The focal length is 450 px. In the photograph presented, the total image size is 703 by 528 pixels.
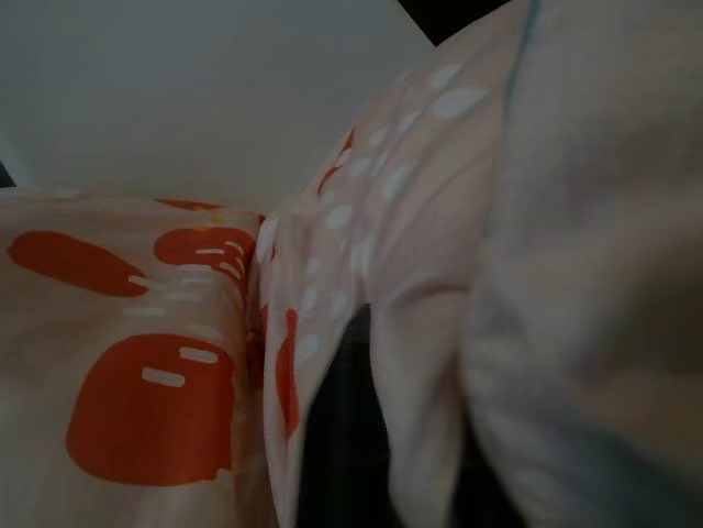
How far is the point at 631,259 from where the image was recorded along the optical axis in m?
0.080

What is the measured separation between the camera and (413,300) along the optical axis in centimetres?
7.3

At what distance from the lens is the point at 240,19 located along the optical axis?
1.199 ft

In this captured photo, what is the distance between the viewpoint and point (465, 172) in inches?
3.29

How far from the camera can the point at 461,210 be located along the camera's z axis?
0.260 ft

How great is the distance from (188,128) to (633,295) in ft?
1.261

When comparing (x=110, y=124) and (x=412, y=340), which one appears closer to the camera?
(x=412, y=340)

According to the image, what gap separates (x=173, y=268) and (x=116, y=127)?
21.1 cm

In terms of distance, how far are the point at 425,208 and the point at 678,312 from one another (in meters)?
0.050

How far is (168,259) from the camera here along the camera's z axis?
0.814 ft

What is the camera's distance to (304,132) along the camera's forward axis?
402 millimetres

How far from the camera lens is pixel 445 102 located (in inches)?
4.66

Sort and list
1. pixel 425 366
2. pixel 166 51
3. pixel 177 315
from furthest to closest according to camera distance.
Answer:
1. pixel 166 51
2. pixel 177 315
3. pixel 425 366

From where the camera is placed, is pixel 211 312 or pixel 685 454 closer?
pixel 685 454

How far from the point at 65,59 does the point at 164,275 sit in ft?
0.818

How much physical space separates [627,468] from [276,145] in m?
0.371

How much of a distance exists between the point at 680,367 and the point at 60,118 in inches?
17.27

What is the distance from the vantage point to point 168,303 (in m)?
0.207

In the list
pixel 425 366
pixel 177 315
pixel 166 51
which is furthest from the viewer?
pixel 166 51

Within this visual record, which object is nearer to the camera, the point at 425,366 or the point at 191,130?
the point at 425,366

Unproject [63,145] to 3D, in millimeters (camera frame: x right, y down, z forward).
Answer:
(-243, -95, 373)

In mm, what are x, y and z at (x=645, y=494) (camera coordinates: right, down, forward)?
(52, 42, 79)

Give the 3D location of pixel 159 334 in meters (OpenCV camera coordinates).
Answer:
(-0.079, 0.031, 0.184)
